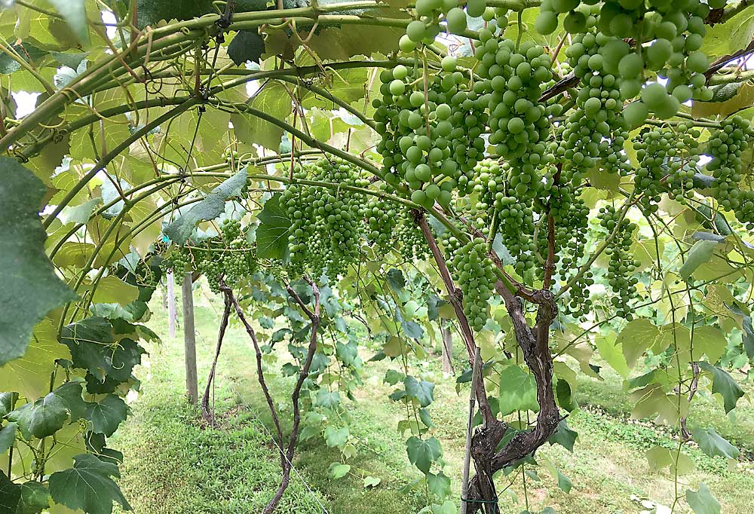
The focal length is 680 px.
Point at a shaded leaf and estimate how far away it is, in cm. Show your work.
Location: (273, 230)
Edges: (271, 258), (275, 193)
Size in pixels = sqrt((275 - 271)^2 + (258 - 193)^2) = 65 px
True size: about 13.4 cm
Distance from the camera = focal length * true size / size in pixels = 680 * 13.4 / 65 = 140.2 cm
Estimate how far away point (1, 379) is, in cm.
129.0
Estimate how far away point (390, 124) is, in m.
0.932
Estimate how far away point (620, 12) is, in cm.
61.4
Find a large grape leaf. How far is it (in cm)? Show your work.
Location: (206, 207)
Edges: (170, 237), (247, 174)
Size in pixels = sqrt((247 - 170)^2 + (237 - 174)^2) = 99 px
True size: about 17.0 cm
Distance from the camera = focal length * true size / size in pixels = 680 * 17.0 / 99 = 116.8 cm
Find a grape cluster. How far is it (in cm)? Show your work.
Location: (518, 107)
Edges: (507, 39), (530, 199)
Size in pixels = sqrt((530 - 507)^2 + (199 - 39)^2) = 162 px
True size: about 18.3 cm
Distance from the camera = focal length * true size / size in pixels = 680 * 18.3 / 162 = 76.8 cm
